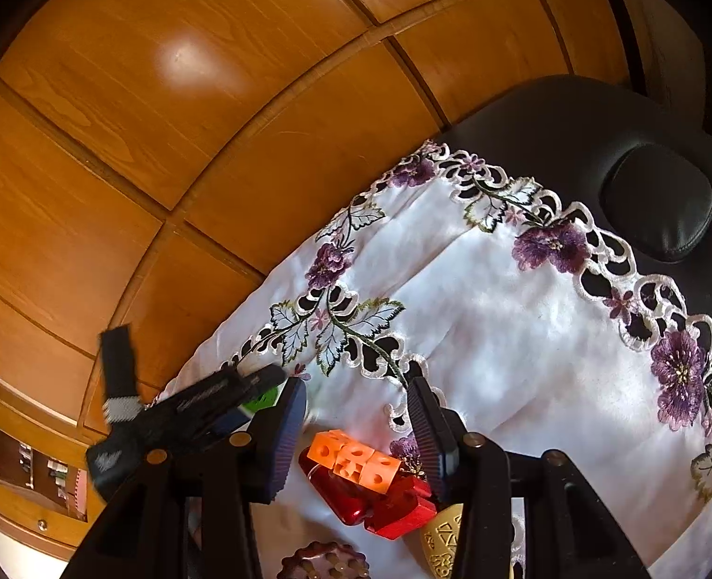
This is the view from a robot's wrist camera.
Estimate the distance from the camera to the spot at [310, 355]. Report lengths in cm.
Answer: 27.5
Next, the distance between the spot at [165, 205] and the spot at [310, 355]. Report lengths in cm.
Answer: 29.5
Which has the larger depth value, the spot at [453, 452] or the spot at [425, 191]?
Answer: spot at [425, 191]
